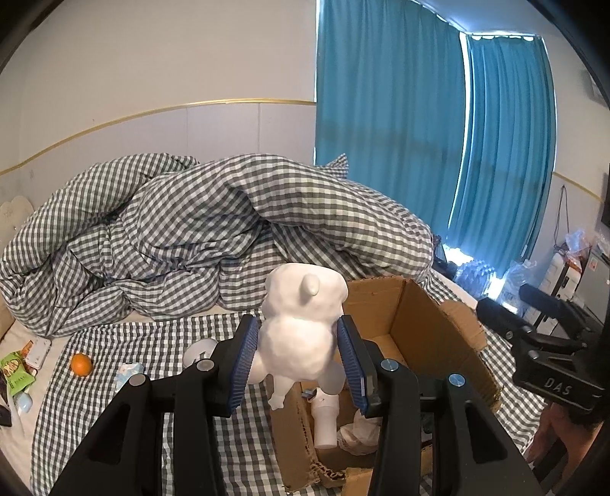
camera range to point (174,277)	49.9 centimeters
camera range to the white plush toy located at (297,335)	10.7 centimeters
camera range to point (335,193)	39.3 centimeters
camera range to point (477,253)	181.2 centimeters
